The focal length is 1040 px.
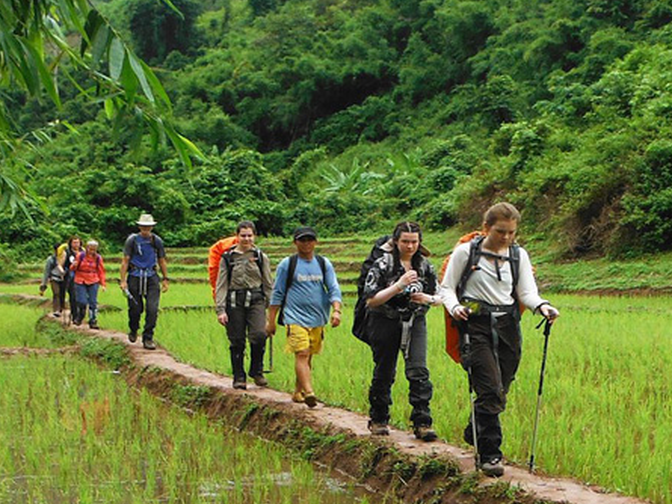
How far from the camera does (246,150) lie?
121ft

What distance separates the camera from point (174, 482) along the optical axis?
20.5 feet

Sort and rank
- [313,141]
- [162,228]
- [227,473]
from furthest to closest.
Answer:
[313,141] → [162,228] → [227,473]

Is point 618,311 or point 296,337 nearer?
point 296,337

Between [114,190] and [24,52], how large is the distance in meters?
31.6

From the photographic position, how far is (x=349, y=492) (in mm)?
6027

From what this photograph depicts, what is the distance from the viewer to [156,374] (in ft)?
33.4

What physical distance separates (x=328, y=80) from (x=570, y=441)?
3959 centimetres

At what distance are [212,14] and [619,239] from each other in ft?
128

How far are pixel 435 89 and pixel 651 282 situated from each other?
24.0 meters

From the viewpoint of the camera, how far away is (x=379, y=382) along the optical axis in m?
6.56

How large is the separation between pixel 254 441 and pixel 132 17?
47636 millimetres

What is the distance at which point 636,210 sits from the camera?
67.6 feet

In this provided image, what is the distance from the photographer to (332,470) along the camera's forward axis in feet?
21.6

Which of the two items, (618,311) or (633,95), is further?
(633,95)

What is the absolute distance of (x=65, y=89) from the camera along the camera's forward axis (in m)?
52.9

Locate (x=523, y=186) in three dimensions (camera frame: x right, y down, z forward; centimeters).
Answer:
(458, -161, 2517)

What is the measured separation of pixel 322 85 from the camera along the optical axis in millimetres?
44977

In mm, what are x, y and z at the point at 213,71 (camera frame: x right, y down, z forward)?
(-5490, -8152, 47369)

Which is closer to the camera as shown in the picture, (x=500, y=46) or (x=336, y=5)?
(x=500, y=46)

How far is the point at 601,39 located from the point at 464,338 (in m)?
28.2

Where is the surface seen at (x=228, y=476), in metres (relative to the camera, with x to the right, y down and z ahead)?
(-0.64, 1.36, 6.37)

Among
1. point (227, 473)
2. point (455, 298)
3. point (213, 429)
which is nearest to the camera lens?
point (455, 298)
